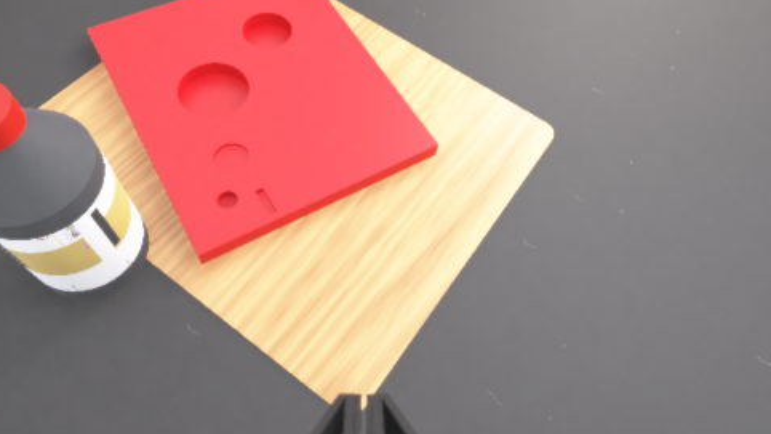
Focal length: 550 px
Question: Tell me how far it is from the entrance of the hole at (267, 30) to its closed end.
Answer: 13 mm

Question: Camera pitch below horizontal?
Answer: 61 deg

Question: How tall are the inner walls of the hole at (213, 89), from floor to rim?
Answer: 12 mm

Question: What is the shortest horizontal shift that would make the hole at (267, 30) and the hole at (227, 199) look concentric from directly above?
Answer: 157 mm

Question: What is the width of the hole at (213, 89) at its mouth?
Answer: 53 mm

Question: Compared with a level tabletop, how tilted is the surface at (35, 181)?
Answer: 53 deg

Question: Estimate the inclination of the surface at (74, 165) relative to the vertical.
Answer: 37 deg

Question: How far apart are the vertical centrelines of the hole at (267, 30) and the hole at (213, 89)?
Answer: 72 mm

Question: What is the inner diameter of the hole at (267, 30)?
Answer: 40 mm

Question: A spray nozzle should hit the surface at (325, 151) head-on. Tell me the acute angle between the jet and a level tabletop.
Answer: 90 deg

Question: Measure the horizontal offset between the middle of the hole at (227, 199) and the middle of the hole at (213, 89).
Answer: 96 mm

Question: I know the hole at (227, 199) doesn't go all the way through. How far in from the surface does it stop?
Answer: 7 mm

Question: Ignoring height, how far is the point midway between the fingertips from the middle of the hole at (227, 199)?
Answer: 178 mm

